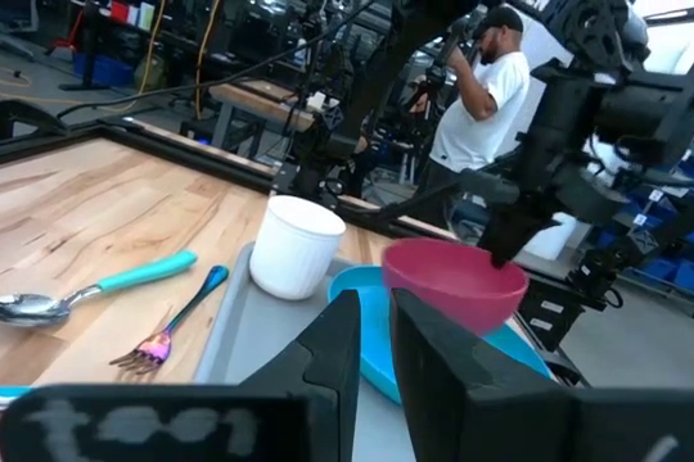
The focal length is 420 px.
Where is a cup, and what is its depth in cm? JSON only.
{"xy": [302, 230], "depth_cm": 41.3}
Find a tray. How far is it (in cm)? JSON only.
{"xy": [262, 321], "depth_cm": 40.2}
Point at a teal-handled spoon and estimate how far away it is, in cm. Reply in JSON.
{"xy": [27, 309], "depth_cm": 28.8}
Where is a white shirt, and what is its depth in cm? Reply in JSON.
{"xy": [468, 153], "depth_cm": 182.4}
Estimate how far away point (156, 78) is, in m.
3.677
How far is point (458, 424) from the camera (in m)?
0.062
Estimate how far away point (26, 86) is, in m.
3.256
